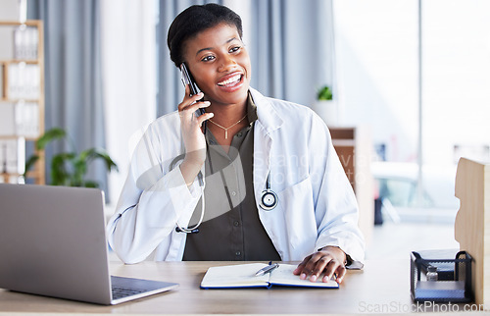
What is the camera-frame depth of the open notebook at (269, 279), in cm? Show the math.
Opposite edges: (201, 280), (336, 281)
True size across the line of sight ≈ 31.7 cm
Size in the image = √((336 − 201)² + (281 − 280)²) = 135 px
Focal length ≈ 620 px
Depth = focal length × true size / size in the image = 620 × 31.7 / 135 = 145.6 cm
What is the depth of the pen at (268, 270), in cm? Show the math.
Opposite edges: (255, 275), (278, 263)
True size across the line of sight ≈ 6.4 cm
Size in the image = √((278 − 255)² + (275 − 263)²) = 26 px
Depth = focal length × true size / size in the image = 620 × 6.4 / 26 = 152.6 cm
